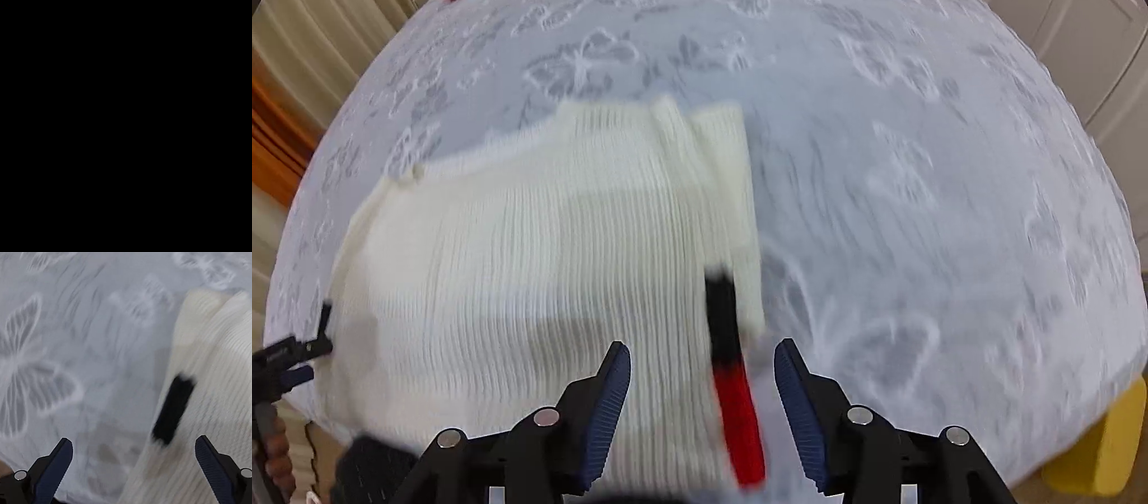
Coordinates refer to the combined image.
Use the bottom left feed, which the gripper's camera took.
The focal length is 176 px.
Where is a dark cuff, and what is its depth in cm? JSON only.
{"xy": [175, 408], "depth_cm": 11.5}
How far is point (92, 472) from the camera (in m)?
0.147
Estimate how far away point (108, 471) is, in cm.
14.9
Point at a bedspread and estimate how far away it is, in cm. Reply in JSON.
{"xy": [47, 318], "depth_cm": 17.0}
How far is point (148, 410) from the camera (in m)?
0.162
